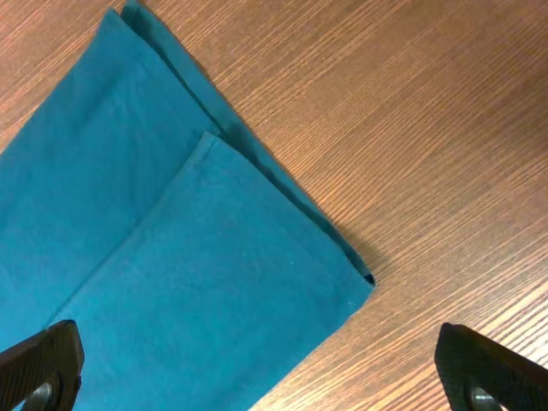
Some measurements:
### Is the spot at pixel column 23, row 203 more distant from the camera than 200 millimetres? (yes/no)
yes

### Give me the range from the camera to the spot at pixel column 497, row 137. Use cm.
27.4

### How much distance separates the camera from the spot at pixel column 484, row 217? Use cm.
27.4

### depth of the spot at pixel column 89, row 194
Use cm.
32.2

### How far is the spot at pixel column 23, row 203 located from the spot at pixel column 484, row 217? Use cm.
38.8

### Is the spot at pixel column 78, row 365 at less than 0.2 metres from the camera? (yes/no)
yes

